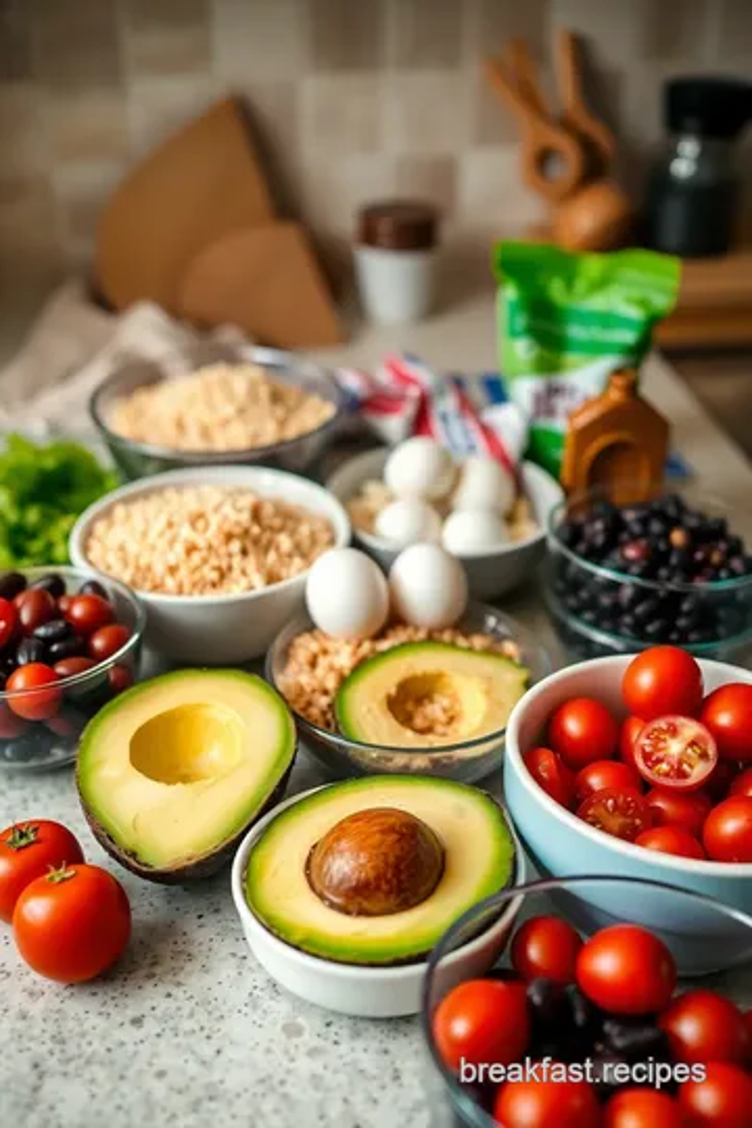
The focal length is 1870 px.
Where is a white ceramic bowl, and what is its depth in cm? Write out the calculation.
Position in the image: (356, 978)
Edges: (245, 934), (485, 972)
Size in pixels = √((485 − 245)² + (972 − 934)²) = 243 px
Real size ≈ 9.9 cm
Depth = focal length × real size / size in pixels = 1870 × 9.9 / 243 = 76.2 cm
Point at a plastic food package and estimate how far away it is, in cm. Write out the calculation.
Position in the image: (573, 329)
Edges: (527, 454), (619, 251)
Size in pixels = √((619 − 527)² + (454 − 251)²) = 223 px
Real size ≈ 13.5 cm
Depth = focal length × real size / size in pixels = 1870 × 13.5 / 223 = 113.2 cm
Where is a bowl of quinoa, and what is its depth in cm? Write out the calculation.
Position in the image: (212, 554)
Edges: (74, 560), (347, 542)
Size in pixels = √((347 − 74)² + (560 − 542)²) = 274 px
Real size ≈ 14.5 cm
Depth = focal length × real size / size in pixels = 1870 × 14.5 / 274 = 99.0 cm
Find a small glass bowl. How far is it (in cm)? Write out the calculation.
Position in the image: (414, 759)
Edges: (301, 738), (550, 671)
Size in pixels = √((550 − 301)² + (738 − 671)²) = 258 px
Real size ≈ 12.0 cm
Depth = focal length × real size / size in pixels = 1870 × 12.0 / 258 = 87.0 cm
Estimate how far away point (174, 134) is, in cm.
144.9
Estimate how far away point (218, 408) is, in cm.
113.5
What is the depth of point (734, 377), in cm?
144.3
